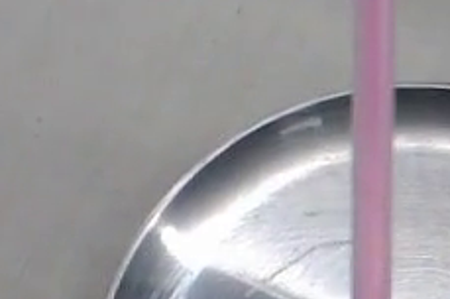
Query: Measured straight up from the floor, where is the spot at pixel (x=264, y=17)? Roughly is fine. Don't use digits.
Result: zero centimetres
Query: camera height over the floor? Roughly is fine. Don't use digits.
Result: thirty-nine centimetres
